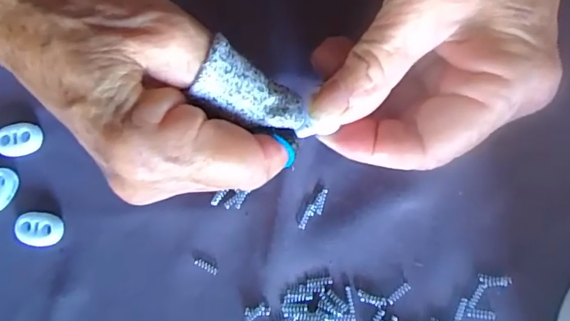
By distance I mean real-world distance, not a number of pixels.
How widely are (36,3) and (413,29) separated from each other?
0.12m

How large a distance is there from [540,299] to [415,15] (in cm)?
13.2

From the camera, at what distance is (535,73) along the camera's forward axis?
14.9cm

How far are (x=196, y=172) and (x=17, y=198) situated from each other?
122 millimetres

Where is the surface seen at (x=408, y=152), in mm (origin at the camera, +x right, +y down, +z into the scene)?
(45, -3, 168)

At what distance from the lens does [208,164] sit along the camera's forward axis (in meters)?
0.15

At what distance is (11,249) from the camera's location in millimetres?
215

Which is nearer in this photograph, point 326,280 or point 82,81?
point 82,81

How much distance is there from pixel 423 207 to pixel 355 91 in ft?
0.23

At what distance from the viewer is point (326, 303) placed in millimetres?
202

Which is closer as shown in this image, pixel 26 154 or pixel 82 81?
pixel 82 81

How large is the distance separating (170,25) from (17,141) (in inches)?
4.80

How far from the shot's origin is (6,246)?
21.5 centimetres

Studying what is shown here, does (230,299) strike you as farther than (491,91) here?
Yes

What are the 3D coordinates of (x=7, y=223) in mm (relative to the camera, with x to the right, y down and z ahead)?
(-134, 31, 216)

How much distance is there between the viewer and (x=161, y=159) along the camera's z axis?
0.469 ft

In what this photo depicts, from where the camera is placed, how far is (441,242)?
7.99 inches

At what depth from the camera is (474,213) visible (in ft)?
0.67

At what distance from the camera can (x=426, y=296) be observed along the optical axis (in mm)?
201

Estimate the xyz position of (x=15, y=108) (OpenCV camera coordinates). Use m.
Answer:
(-0.134, -0.026, 0.224)

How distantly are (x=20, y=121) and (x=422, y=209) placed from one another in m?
0.20
